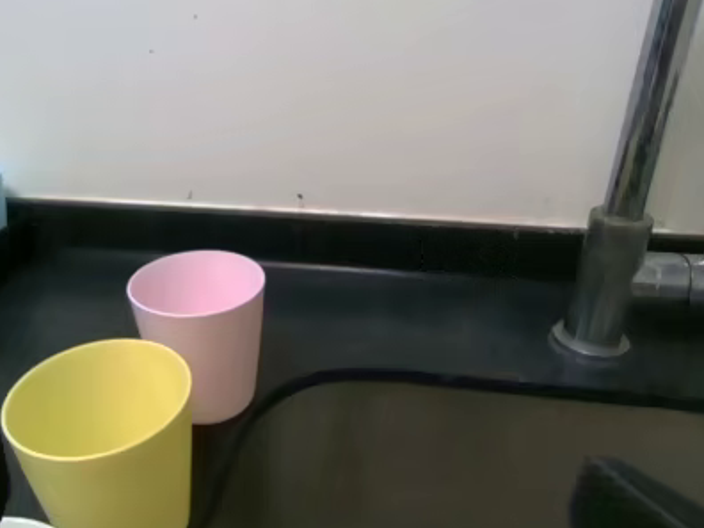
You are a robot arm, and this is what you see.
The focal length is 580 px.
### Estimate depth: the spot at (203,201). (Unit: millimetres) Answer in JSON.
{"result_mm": 501}

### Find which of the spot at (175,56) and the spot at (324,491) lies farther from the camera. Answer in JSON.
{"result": "spot at (175,56)"}

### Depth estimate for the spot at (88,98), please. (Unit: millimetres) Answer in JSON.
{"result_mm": 468}

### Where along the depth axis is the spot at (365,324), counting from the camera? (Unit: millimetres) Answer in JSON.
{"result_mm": 421}

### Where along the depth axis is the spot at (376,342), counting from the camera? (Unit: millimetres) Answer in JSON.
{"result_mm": 401}

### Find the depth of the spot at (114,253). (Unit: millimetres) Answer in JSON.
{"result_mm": 511}

